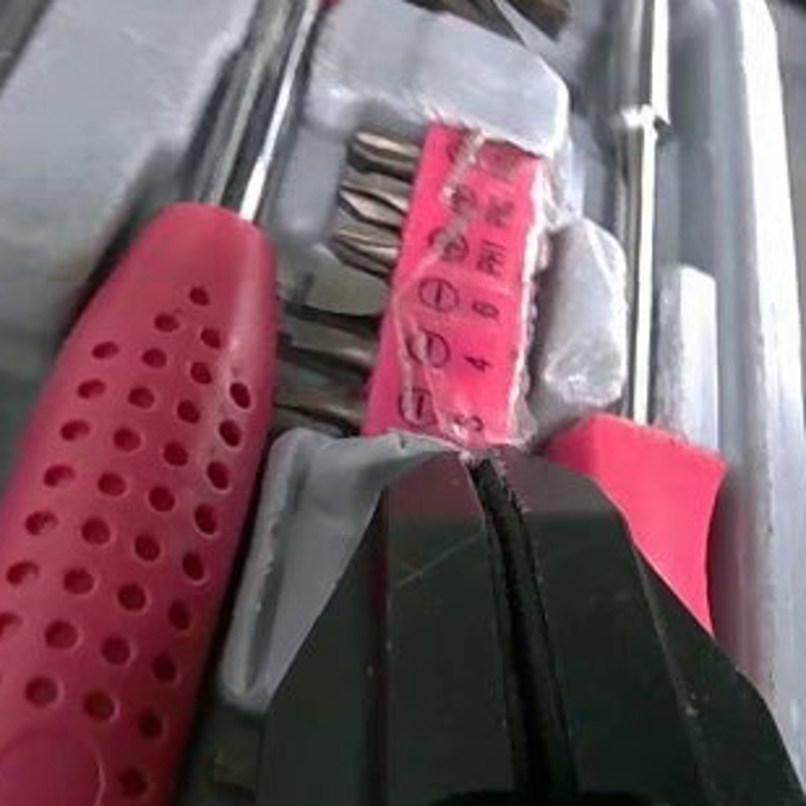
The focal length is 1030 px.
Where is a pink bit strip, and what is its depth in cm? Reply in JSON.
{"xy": [460, 290], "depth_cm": 12.0}
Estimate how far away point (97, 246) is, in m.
0.105
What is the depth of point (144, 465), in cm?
9.2
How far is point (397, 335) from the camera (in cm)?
11.6
